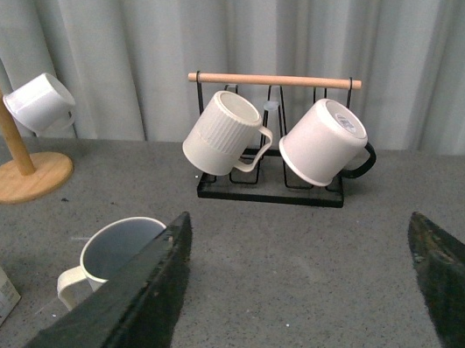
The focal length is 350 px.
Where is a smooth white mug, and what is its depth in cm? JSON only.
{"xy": [321, 142], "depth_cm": 44.0}
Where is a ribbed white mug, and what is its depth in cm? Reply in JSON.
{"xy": [222, 133], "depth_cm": 45.7}
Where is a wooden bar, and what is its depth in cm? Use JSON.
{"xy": [273, 80], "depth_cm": 50.5}
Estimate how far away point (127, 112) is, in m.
0.669
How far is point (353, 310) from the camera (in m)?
0.379
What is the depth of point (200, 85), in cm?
51.7
